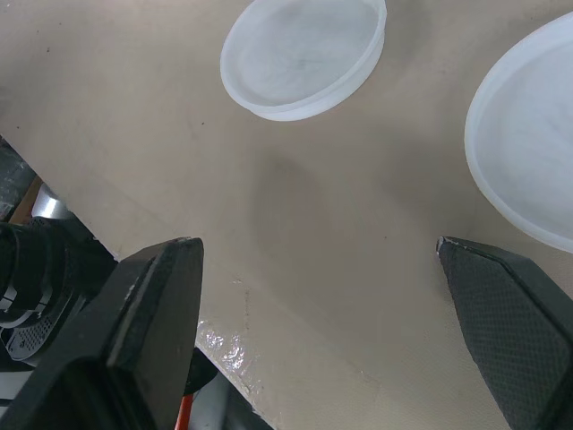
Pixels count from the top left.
The camera is separated from the spot at pixel <344, 32> by 0.134 m.
Seen from the camera, the spot at pixel <447, 116> lies at a depth of 0.114 m.
The spot at pixel <24, 245> appears at a camera distance of 0.220 m.
In the real scene, the spot at pixel <260, 30> and the spot at pixel <435, 230> are separated by 0.113 m, point to point.
Seen from the camera, the spot at pixel <139, 103> lies at a depth of 0.189 m.
In this image, the depth of the spot at pixel <419, 356> is roughly 0.095 m.
In the real scene, the spot at pixel <24, 245> and the spot at pixel <139, 103> are separated by 0.122 m, point to point.
